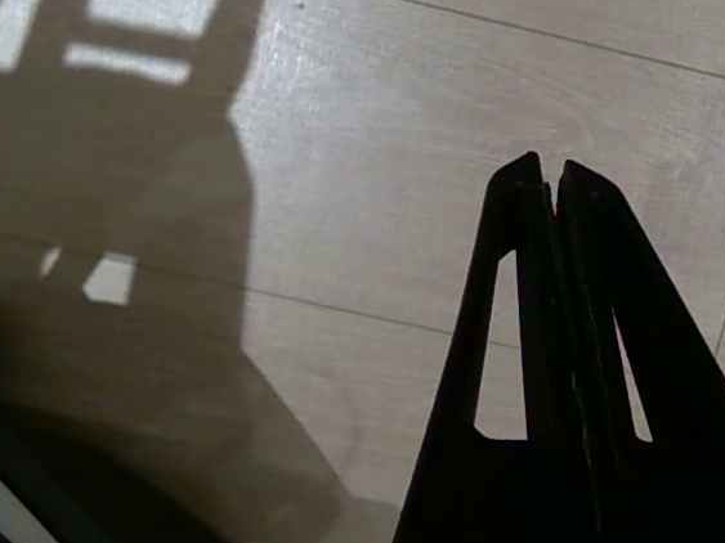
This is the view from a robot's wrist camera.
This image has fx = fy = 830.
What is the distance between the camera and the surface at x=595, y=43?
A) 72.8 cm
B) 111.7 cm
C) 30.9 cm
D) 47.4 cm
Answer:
D
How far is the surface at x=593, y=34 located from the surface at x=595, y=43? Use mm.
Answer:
6 mm.
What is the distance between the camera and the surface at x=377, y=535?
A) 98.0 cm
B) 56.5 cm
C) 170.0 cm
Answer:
B
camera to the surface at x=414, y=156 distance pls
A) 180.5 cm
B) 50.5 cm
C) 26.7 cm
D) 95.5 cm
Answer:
B
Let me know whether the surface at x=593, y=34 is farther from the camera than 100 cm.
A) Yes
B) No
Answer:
B
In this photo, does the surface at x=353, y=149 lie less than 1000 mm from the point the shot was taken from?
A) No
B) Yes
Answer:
B
